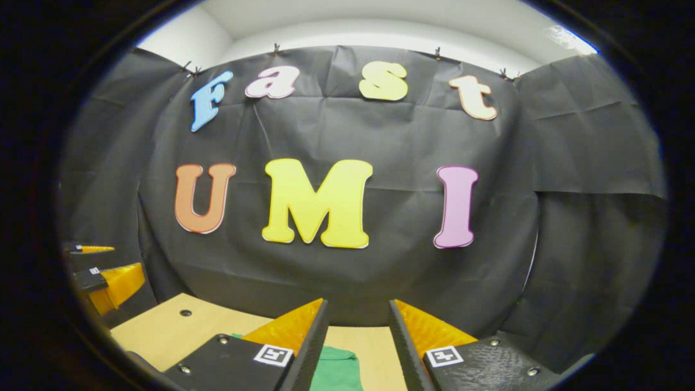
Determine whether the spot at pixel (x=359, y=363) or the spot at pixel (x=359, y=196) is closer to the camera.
The spot at pixel (x=359, y=363).
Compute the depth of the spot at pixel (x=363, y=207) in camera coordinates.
Approx. 25.5 inches.
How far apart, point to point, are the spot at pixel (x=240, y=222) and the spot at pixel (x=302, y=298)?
Approx. 14.5 inches.
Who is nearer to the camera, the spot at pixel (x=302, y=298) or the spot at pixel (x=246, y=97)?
The spot at pixel (x=302, y=298).
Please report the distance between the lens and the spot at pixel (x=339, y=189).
Approx. 25.8 inches.
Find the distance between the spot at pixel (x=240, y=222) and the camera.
Approx. 25.0 inches.
